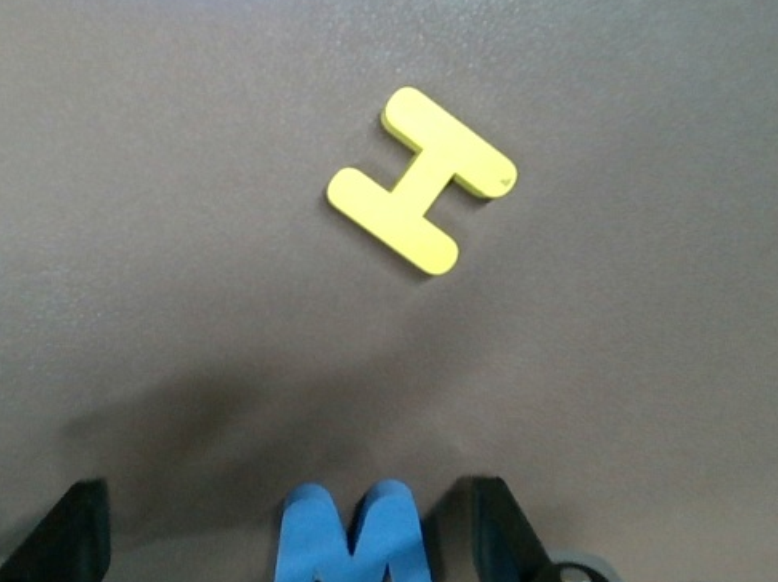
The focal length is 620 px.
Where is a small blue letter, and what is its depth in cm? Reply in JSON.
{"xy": [316, 555], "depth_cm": 14.1}
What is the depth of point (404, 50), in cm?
13.5
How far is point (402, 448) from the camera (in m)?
0.147
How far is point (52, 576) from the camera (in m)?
0.119
